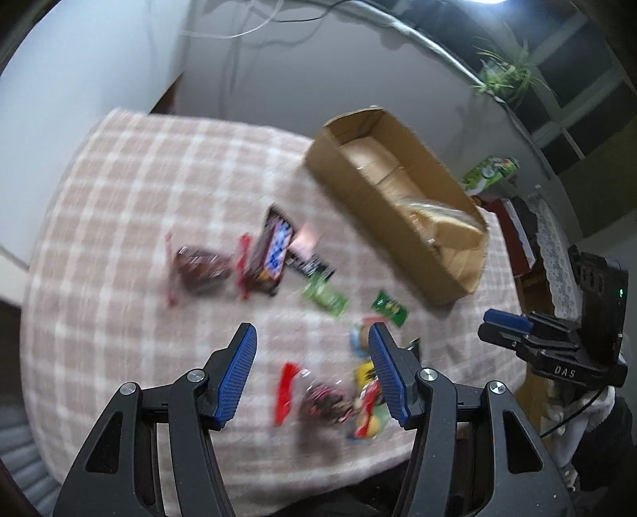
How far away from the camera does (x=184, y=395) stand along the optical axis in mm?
60

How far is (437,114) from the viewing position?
606 millimetres

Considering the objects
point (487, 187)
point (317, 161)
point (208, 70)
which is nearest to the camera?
point (317, 161)

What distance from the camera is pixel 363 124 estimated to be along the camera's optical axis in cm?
32.0

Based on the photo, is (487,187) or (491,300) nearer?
(491,300)

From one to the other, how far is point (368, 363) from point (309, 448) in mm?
101

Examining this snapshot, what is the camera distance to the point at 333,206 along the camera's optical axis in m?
0.28

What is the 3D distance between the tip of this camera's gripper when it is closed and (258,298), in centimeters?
9.4

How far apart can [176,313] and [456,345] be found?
0.34 m

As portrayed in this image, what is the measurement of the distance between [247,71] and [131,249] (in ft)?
1.95

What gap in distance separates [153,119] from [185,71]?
17.43 inches

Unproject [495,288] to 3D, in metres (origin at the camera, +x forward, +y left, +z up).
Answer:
(0.377, -0.351, -0.047)

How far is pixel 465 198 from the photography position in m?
0.32

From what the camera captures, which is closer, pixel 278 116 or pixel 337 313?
pixel 337 313

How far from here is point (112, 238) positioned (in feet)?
0.56

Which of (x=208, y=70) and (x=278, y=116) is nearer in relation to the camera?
(x=208, y=70)

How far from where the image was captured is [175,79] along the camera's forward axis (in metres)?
0.42

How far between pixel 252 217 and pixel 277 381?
157 mm

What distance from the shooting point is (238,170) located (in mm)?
247

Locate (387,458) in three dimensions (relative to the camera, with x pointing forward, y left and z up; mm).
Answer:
(193, -79, -208)

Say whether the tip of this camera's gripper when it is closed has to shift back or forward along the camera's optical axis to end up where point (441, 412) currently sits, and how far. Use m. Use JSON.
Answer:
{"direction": "back", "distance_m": 0.076}

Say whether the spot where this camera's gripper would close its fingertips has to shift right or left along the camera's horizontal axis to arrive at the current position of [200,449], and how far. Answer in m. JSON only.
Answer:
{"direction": "left", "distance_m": 0.027}

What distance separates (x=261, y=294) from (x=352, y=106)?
2.163ft

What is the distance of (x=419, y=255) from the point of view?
24.8 centimetres

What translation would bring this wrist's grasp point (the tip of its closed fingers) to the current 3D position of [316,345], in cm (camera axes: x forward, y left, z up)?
(8.5, -0.3, -4.0)

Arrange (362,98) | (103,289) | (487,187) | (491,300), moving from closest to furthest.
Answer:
(103,289) → (491,300) → (362,98) → (487,187)

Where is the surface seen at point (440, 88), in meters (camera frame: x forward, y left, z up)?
(0.514, -0.376, 0.521)
